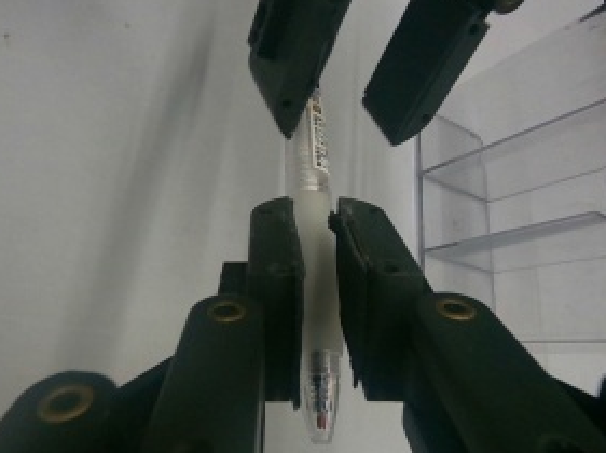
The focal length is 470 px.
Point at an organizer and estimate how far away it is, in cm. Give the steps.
Position in the image: (576, 231)
Edges: (574, 22), (574, 341)
Span in pixels = 341 - 22 = 319 px
Real span ≈ 12.1 cm
Depth = focal length · real span / span in pixels = 470 · 12.1 / 319 = 17.8 cm
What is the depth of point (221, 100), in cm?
19.1
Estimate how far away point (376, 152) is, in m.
0.230
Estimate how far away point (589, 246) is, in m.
0.159
